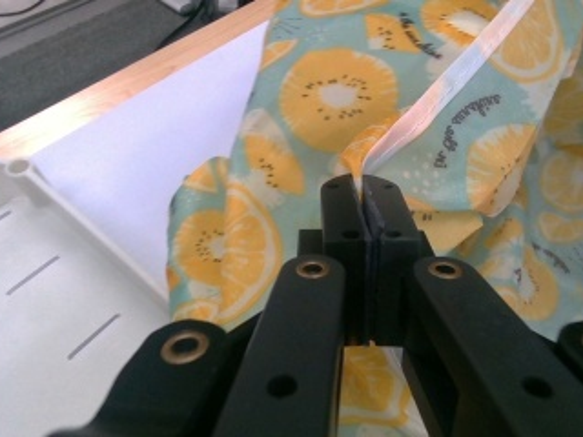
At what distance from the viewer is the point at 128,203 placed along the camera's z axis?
0.313 m

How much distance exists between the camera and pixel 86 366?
247mm

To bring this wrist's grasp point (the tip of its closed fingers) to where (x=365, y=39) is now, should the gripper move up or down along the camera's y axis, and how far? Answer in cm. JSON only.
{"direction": "up", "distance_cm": 7.7}

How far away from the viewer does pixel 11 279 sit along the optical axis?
0.276 m

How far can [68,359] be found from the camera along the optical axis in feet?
0.816

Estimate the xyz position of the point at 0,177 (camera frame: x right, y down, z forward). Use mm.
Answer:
(-198, -28, 290)

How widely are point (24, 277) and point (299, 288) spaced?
27.1 cm

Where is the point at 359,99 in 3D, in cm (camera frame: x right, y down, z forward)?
(2.9, -5.0, 16.5)

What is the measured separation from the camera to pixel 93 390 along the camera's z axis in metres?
0.239

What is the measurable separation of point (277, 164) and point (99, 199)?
205mm

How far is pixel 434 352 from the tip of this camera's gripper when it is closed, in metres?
0.048

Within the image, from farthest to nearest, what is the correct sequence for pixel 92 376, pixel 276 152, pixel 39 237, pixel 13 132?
pixel 13 132
pixel 39 237
pixel 92 376
pixel 276 152

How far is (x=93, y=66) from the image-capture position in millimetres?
1354

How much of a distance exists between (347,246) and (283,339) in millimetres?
32

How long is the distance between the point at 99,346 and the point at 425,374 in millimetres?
234

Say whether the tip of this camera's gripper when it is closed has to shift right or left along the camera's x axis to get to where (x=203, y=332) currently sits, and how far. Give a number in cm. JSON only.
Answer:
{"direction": "left", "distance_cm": 3.0}

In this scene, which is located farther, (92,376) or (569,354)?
(92,376)

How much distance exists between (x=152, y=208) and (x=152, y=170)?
0.124 ft

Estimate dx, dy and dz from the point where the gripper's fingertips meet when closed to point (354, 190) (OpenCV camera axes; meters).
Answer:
(0.003, -0.004, 0.006)

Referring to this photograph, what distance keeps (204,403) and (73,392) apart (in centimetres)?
22.9

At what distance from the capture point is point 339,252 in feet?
0.285

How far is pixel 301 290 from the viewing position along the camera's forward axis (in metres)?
0.072

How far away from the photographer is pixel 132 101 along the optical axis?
373 millimetres

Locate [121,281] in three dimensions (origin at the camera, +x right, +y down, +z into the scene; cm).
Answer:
(-11.3, 4.2, 27.6)

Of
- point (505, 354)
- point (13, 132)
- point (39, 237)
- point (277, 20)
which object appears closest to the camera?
point (505, 354)

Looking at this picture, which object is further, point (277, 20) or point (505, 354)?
point (277, 20)

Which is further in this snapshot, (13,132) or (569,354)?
(13,132)
